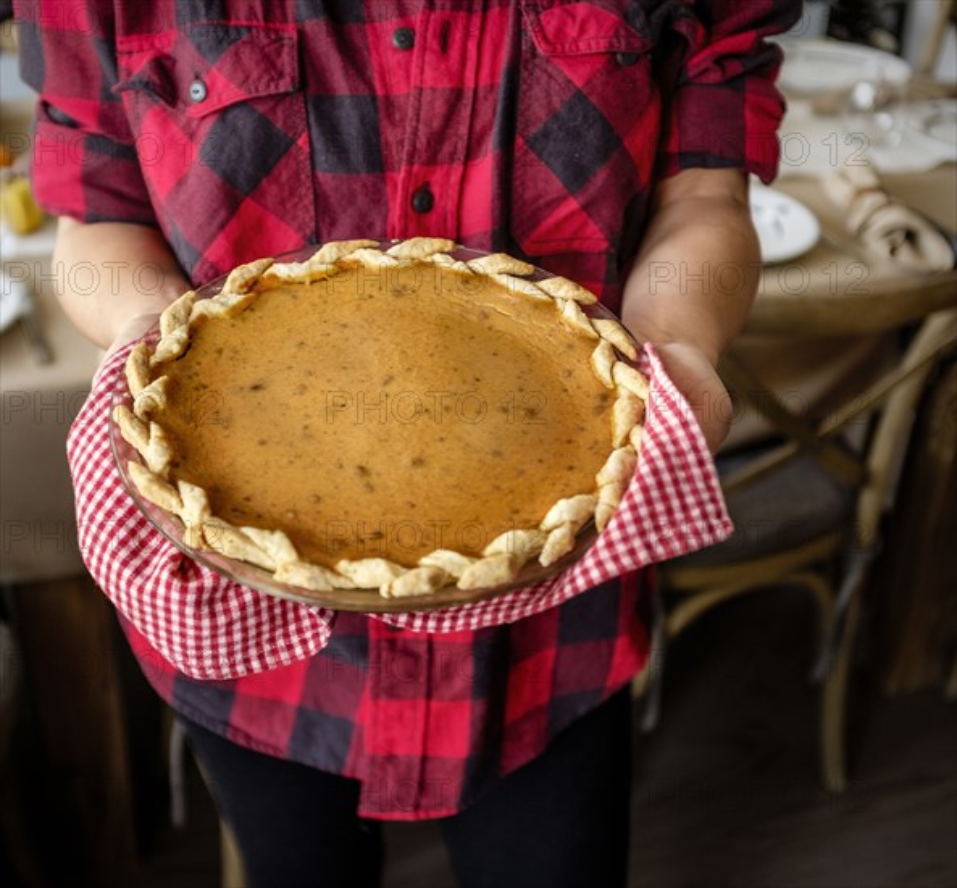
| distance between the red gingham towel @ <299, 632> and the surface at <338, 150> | 10.0 inches |
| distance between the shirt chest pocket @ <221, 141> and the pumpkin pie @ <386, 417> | 7.2 inches |
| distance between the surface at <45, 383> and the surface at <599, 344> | 16.4 inches |
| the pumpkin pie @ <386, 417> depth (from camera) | 31.5 inches |
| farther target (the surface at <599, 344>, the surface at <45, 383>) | the surface at <45, 383> |
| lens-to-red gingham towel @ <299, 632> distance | 32.4 inches |
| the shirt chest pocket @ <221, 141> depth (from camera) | 34.0 inches |
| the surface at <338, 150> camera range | 34.1 inches |
